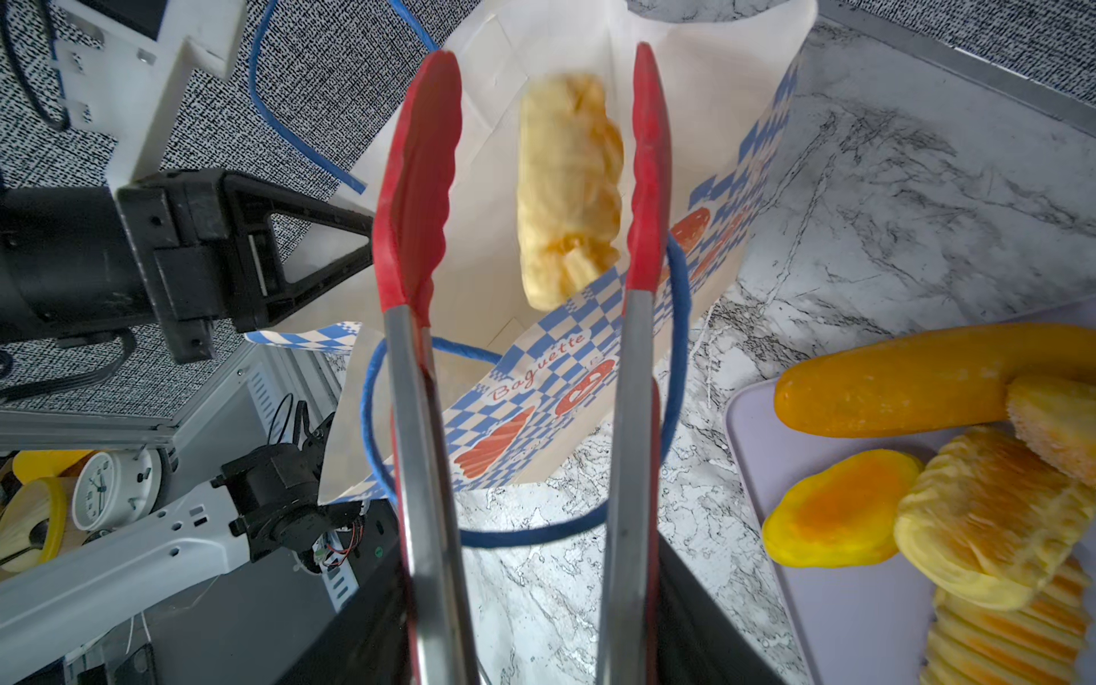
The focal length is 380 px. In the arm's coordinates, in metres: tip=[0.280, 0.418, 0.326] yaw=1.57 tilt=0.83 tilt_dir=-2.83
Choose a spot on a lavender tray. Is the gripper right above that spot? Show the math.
Lavender tray: pixel (831, 605)
Spot straight below the gripper: (628, 484)
Offset right in the image ~ 0.152 m
Offset up in the image ~ -0.083 m
Image right, in the arm's axes = (cos(yaw), sin(yaw)) = (cos(1.57), sin(1.57)) = (0.001, 1.000)
Image up, in the arm's axes = (-sin(yaw), cos(yaw)) = (-1.000, 0.001)
Move = offset right * image right + offset up * image up = 0.152 * (0.001, 1.000) + (-0.083) * (-1.000, 0.001) = (0.083, 0.152) m
Target = tip + move = (0.280, 0.418) + (0.083, 0.152) = (0.363, 0.570) m
Distance to move = sqrt(0.083**2 + 0.152**2) = 0.173 m
Lined up (within 0.02 m)? 0.173 >= 0.02, so no
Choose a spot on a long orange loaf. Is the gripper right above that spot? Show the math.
Long orange loaf: pixel (889, 386)
Spot straight below the gripper: (628, 484)
Offset right in the image ~ 0.199 m
Offset up in the image ~ 0.068 m
Image right, in the arm's axes = (cos(yaw), sin(yaw)) = (cos(1.57), sin(1.57)) = (0.001, 1.000)
Image up, in the arm's axes = (-sin(yaw), cos(yaw)) = (-1.000, 0.001)
Move = offset right * image right + offset up * image up = 0.199 * (0.001, 1.000) + 0.068 * (-1.000, 0.001) = (-0.068, 0.199) m
Target = tip + move = (0.280, 0.418) + (-0.068, 0.199) = (0.212, 0.617) m
Distance to move = sqrt((-0.068)**2 + 0.199**2) = 0.210 m
Lined up (within 0.02 m)? 0.210 >= 0.02, so no
